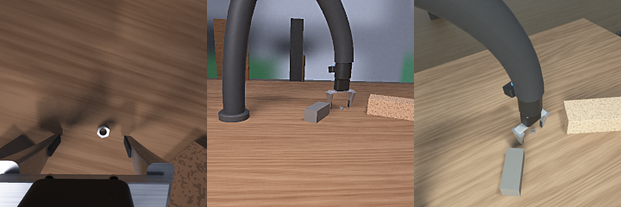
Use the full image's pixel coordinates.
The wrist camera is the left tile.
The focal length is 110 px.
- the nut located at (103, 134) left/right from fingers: Right by 1.2cm
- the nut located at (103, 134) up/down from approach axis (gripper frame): Up by 0.2cm
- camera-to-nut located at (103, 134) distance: 12.9cm
